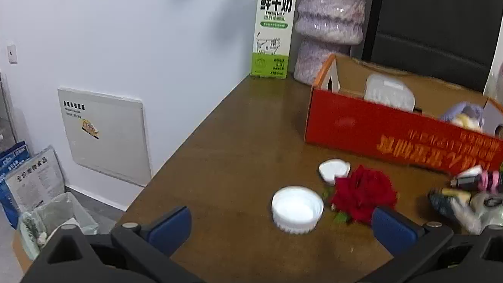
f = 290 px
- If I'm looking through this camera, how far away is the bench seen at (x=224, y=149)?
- approximately 12.4 inches
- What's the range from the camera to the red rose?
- approximately 9.0 inches
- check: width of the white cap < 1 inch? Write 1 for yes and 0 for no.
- 0
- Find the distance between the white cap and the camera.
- approximately 8.7 inches
